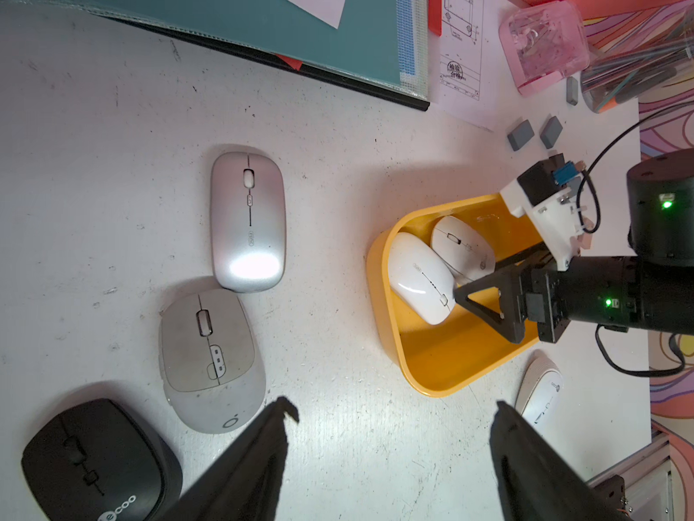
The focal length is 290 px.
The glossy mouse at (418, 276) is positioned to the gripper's right.
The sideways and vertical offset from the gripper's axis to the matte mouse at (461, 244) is 3.4 inches to the right and 2.1 inches down.
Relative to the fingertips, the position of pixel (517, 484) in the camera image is lower.
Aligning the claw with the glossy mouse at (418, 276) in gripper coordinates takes 1.2 inches to the right and 2.6 inches down.
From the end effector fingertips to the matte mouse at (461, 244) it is 10.4 inches.
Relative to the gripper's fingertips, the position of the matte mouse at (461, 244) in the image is higher.
